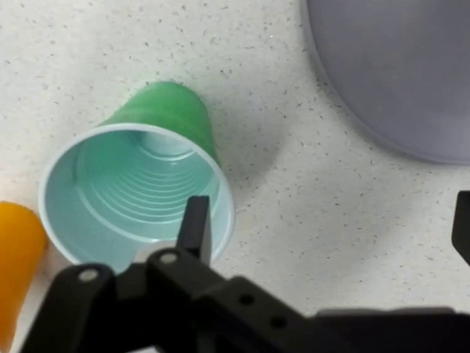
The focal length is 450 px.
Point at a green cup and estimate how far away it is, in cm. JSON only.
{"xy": [126, 173], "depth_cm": 29.1}
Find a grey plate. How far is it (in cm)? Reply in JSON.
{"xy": [426, 10], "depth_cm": 29.1}
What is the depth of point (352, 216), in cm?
36.7
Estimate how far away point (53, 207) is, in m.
0.220
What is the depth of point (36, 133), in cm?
32.3
